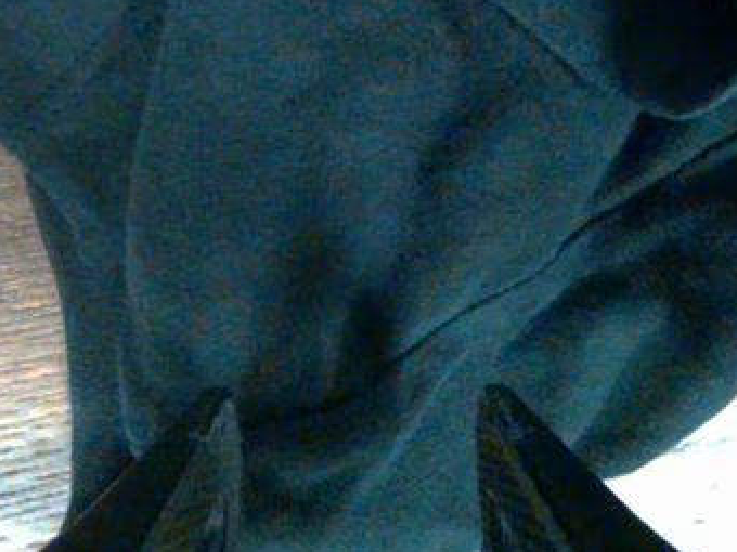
L/R of the garment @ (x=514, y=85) w.r.t. gripper = right
forward gap from the jaw tips along the approach axis to the garment (inches) = 1.9
in-hand camera vertical offset from the tool axis to the garment (inches; count down as positive) = -1.2
